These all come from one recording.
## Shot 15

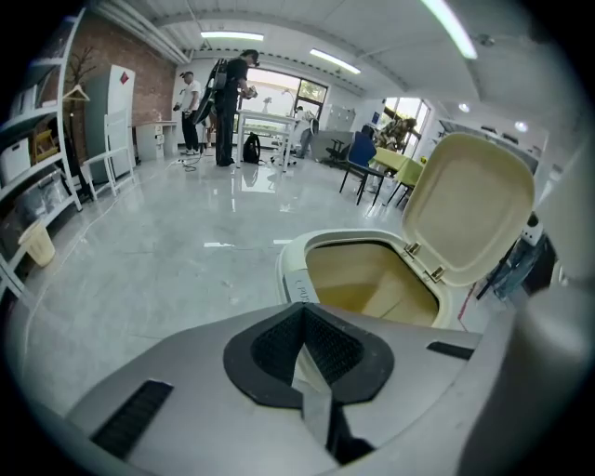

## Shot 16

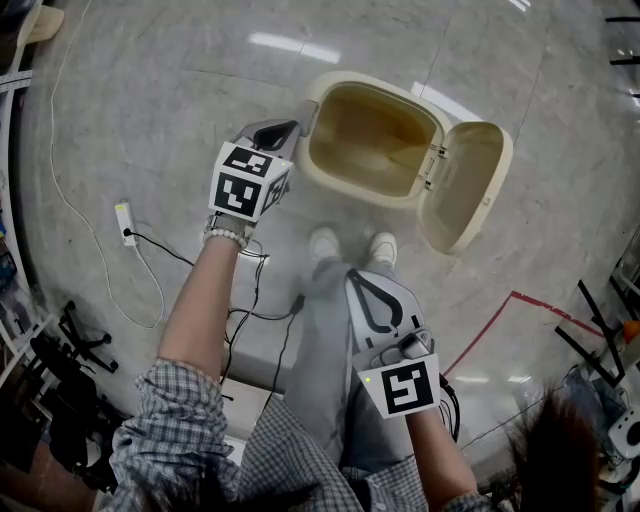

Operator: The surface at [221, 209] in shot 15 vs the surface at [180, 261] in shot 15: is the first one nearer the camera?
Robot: No
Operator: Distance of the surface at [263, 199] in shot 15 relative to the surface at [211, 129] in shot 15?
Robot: About 3.88 m
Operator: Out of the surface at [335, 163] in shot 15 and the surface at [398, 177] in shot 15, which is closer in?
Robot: The surface at [398, 177] in shot 15
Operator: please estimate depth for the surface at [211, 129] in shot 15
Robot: About 2.95 m
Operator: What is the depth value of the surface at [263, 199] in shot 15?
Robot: About 1.21 m
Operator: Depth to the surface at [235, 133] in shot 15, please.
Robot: About 3.25 m
